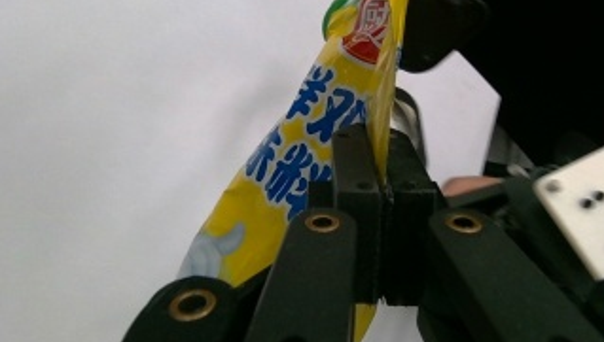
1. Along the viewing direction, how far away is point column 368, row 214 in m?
0.081
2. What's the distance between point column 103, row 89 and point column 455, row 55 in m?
0.429
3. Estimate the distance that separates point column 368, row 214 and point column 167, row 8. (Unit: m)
0.306
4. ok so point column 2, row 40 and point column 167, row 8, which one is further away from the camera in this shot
point column 167, row 8
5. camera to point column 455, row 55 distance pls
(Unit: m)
0.527
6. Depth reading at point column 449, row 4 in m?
0.256
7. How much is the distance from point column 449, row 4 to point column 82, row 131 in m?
0.247
